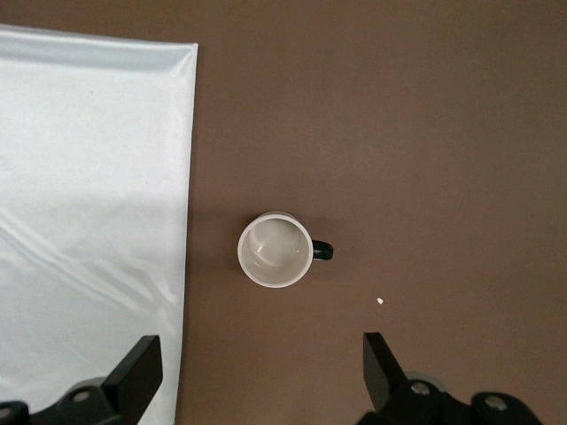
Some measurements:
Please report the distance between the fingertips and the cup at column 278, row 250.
roughly 13.9 in

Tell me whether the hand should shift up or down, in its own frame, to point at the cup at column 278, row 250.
down

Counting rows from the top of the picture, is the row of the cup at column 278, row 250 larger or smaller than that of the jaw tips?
smaller

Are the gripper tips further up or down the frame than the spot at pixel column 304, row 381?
up

